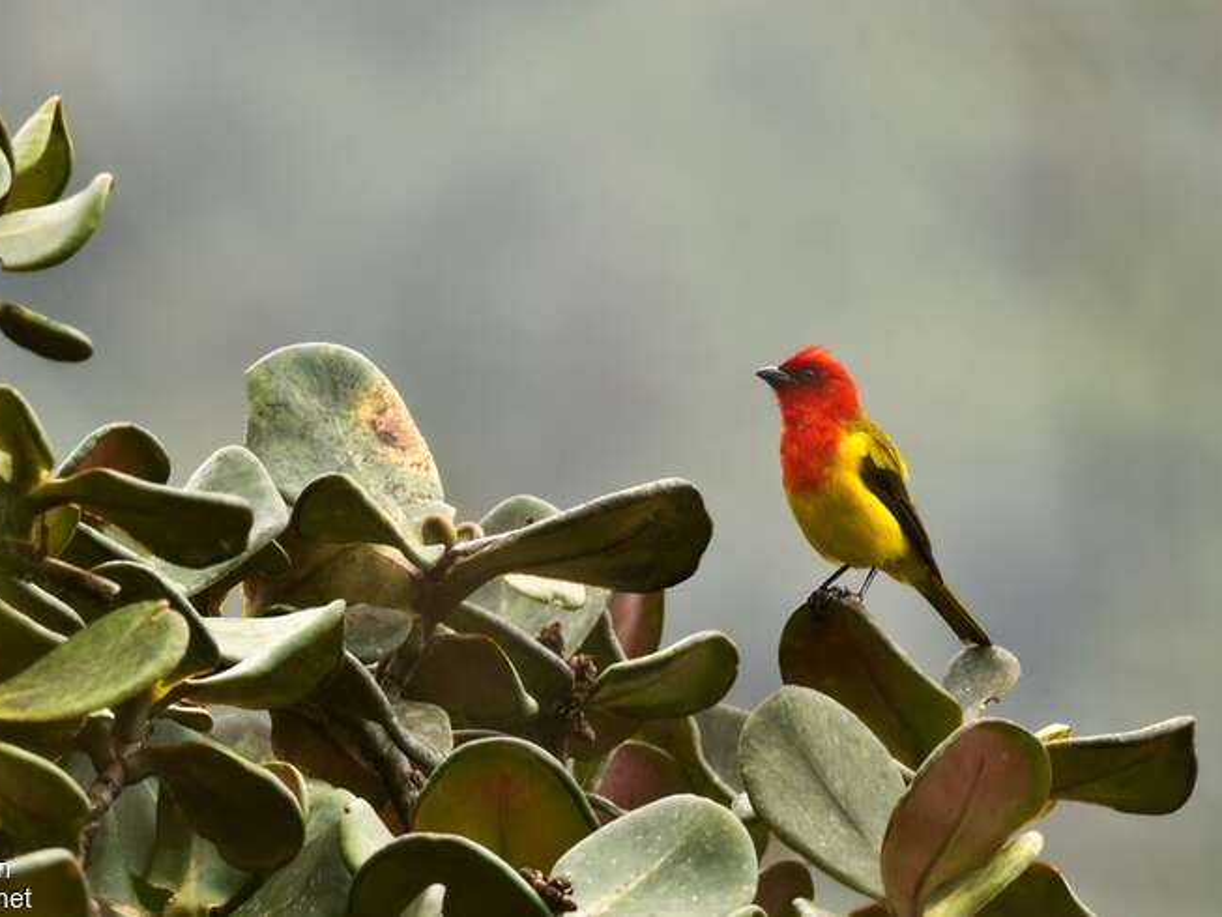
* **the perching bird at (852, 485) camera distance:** 116.2 cm
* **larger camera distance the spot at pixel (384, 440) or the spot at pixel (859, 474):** The spot at pixel (859, 474)
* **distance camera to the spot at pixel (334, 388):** 61.6 cm
